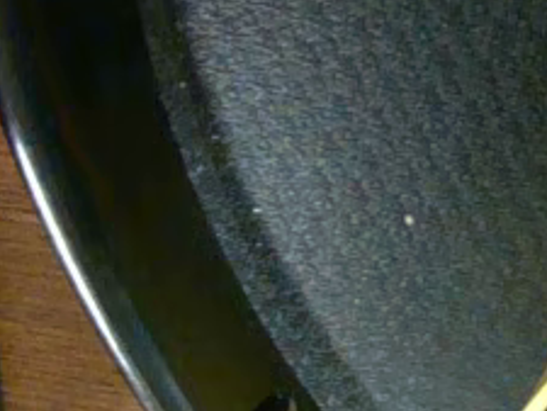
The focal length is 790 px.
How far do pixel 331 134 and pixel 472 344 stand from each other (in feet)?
0.143

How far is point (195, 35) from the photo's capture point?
0.131m

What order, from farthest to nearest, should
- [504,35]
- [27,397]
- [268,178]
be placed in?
[27,397] > [268,178] > [504,35]

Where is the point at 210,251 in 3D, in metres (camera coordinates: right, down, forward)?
(-0.010, 0.008, 0.143)

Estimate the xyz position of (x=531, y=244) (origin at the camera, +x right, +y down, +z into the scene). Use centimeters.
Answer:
(4.2, 0.6, 12.3)

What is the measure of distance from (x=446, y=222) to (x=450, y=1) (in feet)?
0.118

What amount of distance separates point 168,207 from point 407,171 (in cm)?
4.1

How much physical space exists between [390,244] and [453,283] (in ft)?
0.041

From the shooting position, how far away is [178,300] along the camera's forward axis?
0.140 m

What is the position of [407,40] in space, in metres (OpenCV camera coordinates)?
(0.020, -0.025, 0.119)

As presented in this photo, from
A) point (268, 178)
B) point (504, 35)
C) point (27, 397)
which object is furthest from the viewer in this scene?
point (27, 397)

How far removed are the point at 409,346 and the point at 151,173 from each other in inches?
2.09

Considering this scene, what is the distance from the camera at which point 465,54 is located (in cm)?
11.6

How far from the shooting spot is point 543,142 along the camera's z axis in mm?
117

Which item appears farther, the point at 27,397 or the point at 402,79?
the point at 27,397

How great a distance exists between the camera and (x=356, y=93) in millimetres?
125

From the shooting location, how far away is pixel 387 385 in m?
0.144

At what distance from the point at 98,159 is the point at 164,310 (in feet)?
0.089

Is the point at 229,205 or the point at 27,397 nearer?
the point at 229,205

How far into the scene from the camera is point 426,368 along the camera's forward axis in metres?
0.140

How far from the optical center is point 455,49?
4.59 inches

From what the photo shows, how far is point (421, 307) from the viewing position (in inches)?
5.32

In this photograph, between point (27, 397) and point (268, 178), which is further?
point (27, 397)
